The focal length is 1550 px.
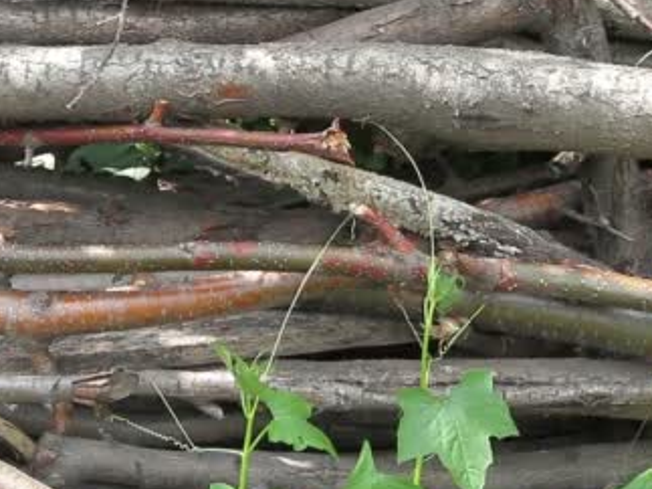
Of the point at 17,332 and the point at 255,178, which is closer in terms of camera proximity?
the point at 17,332

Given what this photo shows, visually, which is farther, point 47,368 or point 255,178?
point 255,178

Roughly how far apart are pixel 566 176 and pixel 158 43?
726 millimetres

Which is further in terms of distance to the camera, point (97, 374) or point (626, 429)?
point (626, 429)

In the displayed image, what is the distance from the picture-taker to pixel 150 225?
7.98 ft

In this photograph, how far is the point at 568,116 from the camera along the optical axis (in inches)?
85.8

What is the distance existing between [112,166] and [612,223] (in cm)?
91

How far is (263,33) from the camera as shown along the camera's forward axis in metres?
2.48

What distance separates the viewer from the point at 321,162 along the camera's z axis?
2279mm

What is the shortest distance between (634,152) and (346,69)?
42cm

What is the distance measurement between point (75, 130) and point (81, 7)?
0.79 feet

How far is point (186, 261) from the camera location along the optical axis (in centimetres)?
214

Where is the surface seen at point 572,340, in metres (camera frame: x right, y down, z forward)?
(0.36, 0.14, 2.28)

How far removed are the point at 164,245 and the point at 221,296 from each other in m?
0.11

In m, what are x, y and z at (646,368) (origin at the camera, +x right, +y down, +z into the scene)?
(0.47, 0.18, 2.32)

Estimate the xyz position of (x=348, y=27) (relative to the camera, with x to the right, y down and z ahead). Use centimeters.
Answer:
(3, -33, 238)

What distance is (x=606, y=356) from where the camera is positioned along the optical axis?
2.39 metres

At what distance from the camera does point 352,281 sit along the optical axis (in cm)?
221

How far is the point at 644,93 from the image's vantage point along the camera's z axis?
2153mm

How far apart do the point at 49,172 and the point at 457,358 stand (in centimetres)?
75

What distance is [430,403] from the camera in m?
1.95
